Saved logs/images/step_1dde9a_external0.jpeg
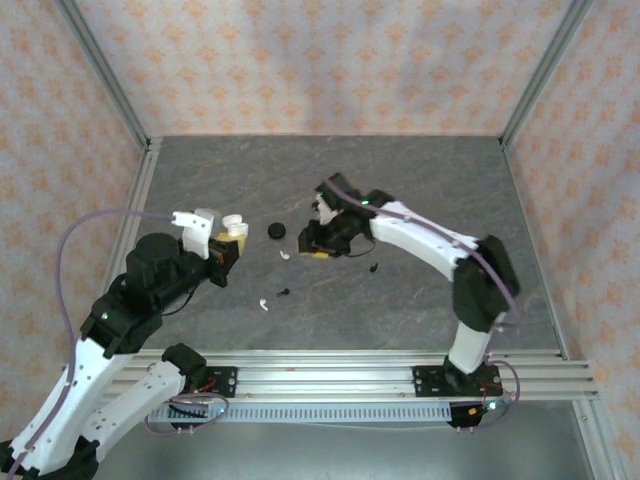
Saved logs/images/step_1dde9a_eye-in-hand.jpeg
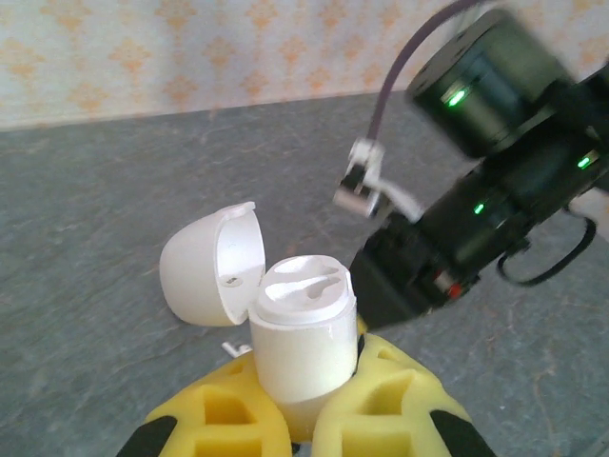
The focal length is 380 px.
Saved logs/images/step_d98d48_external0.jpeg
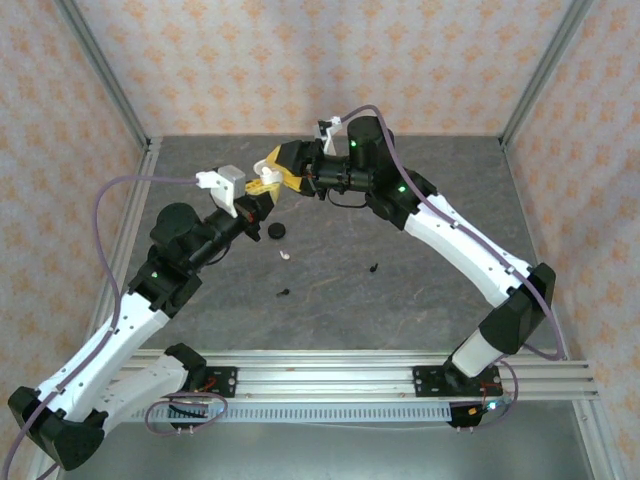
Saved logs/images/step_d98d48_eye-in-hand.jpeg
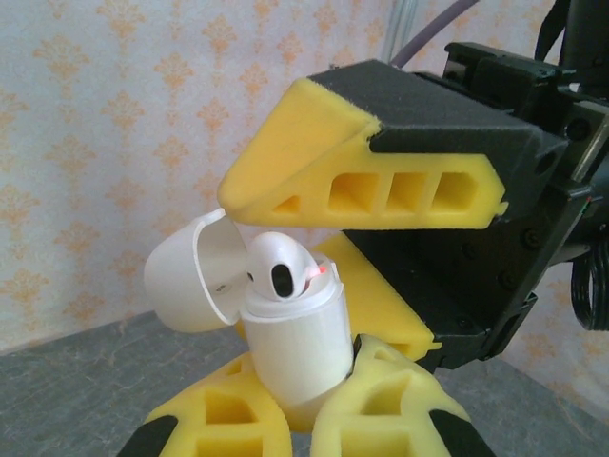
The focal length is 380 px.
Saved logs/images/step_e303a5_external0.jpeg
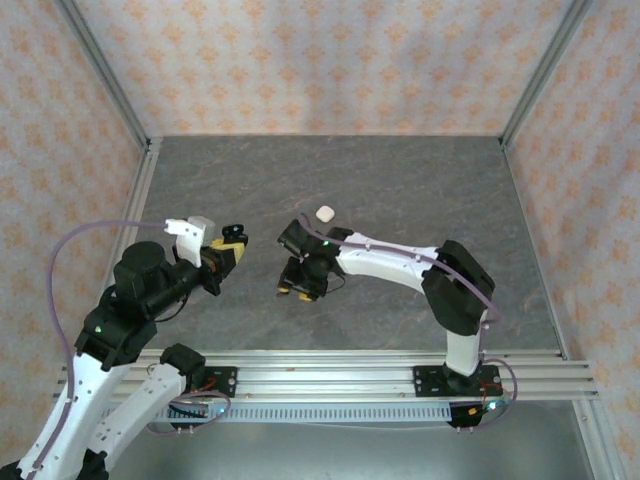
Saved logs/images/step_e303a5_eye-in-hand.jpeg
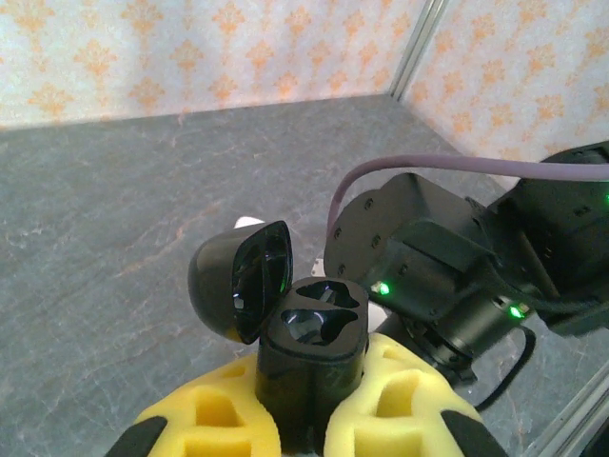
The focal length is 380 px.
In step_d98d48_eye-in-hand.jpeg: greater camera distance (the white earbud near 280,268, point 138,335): Point 138,335
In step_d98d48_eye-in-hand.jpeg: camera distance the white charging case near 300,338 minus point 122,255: -21.6 inches
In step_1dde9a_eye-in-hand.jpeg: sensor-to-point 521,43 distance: 7.7 inches
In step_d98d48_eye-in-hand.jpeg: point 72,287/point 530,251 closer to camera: Point 530,251
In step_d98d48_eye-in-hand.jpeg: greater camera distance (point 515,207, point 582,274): Point 582,274
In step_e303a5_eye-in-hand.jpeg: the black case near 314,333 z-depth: 3.2 inches
